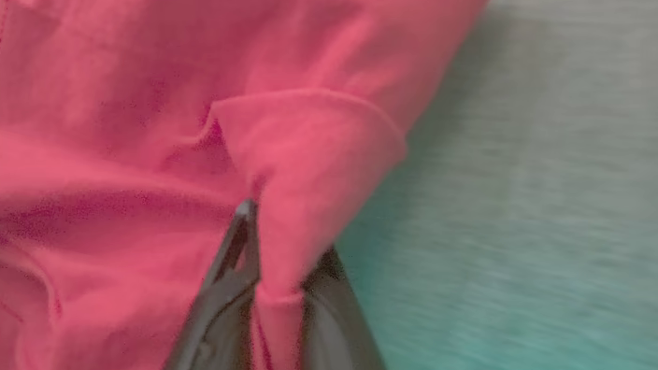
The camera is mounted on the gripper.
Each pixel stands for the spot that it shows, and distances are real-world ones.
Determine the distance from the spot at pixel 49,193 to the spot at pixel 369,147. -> 7.0 centimetres
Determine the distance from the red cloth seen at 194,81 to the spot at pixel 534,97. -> 8.3 centimetres
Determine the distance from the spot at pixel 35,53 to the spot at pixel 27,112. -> 1.5 centimetres
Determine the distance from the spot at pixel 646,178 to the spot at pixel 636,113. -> 1.8 centimetres
